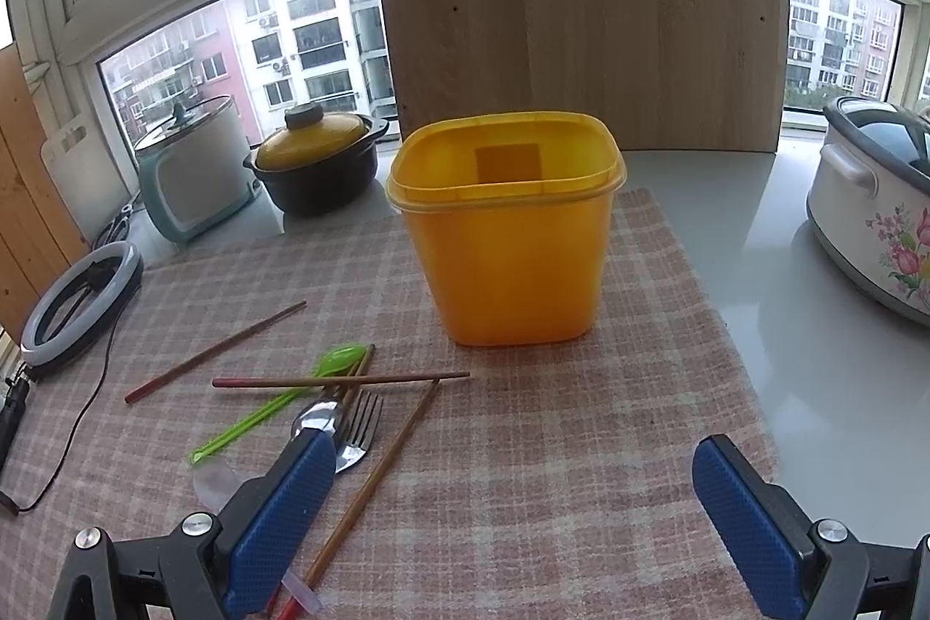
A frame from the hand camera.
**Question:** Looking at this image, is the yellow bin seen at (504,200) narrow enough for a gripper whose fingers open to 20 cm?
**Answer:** Yep

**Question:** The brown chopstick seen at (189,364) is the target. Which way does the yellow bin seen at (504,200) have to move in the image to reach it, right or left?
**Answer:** Left

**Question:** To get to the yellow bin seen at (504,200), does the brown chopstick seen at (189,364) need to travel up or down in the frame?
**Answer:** Up

